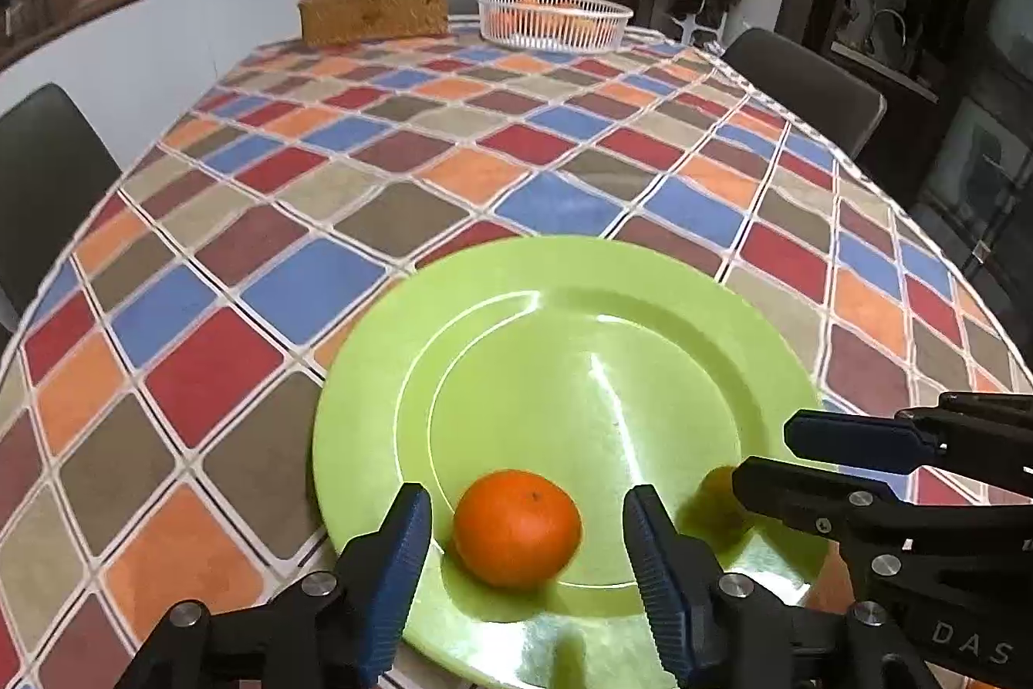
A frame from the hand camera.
- the green fruit @ (718,499) range from camera (centimeters): 17.6
- the table @ (456,160) range from camera (centimeters): 33.9
- width of the orange @ (518,528) in scene (centimeters): 3.9
- distant one of the woven box @ (375,11), the green plate @ (572,345): woven box
